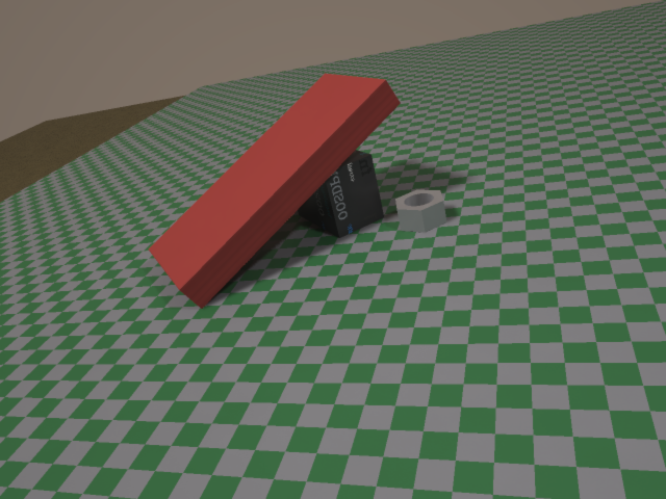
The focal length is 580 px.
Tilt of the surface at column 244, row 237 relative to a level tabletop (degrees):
90 deg
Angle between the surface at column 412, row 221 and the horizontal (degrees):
90 deg
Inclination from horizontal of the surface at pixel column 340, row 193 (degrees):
90 deg
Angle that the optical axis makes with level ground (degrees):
26 deg
